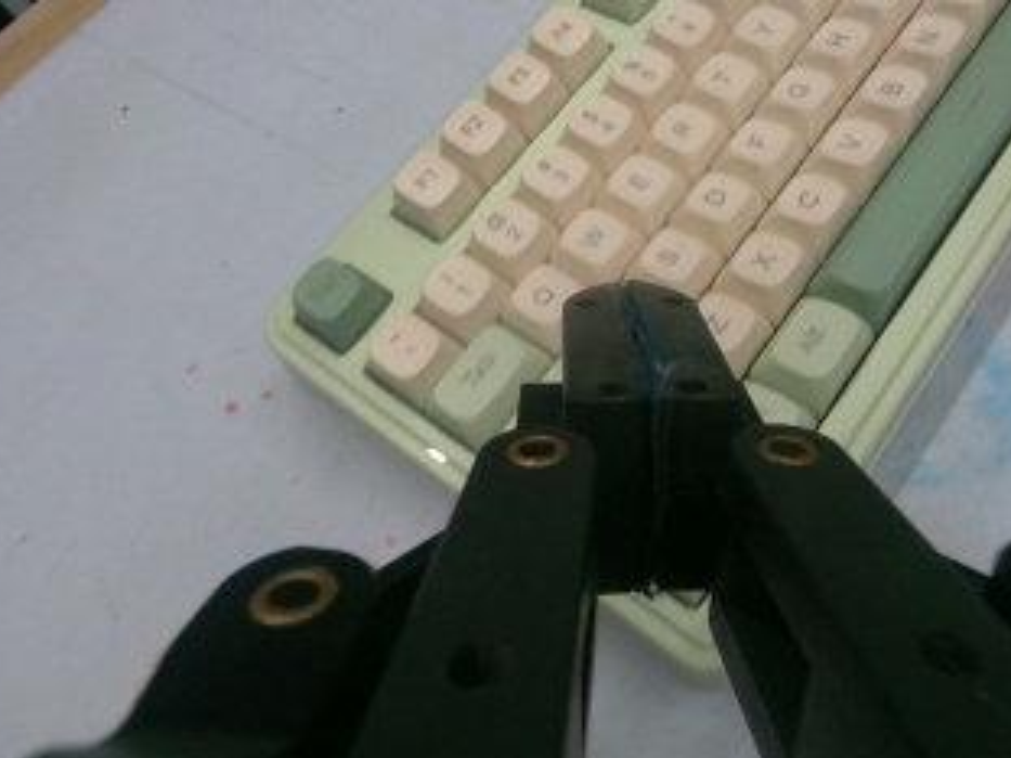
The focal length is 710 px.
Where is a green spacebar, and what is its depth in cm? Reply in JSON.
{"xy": [866, 278], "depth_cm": 15.0}
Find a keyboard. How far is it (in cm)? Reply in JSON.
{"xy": [778, 154], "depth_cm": 16.7}
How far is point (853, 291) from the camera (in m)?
0.150
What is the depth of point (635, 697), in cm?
15.2
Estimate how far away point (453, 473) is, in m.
0.157
